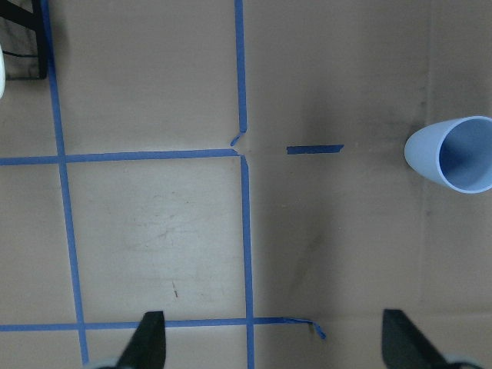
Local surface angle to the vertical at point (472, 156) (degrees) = 4
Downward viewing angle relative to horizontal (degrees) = 81
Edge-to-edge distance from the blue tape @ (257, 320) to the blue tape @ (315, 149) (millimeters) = 230
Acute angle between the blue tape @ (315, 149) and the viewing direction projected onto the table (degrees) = 84
